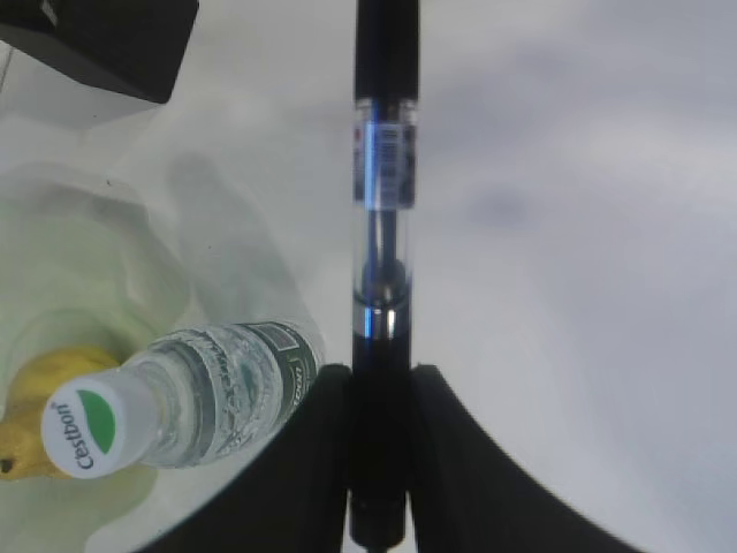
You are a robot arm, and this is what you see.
Q1. Depth of the black pen at pixel <384, 230> from the viewer?
A1. 9.9 cm.

Q2. Of the two, the point at <308, 240> and the point at <273, 479>, which is closest to the camera?
A2. The point at <273, 479>.

Q3. I need to know which of the point at <389, 239> and the point at <133, 176> is farther from the camera.
A3. The point at <133, 176>.

Q4. How far does the point at <645, 335> lie from the point of view of this shot?
A4. 30.5 cm.

Q5. Between the point at <77, 160> and the point at <599, 401>, which is further from where the shot was taken?
A5. The point at <77, 160>.

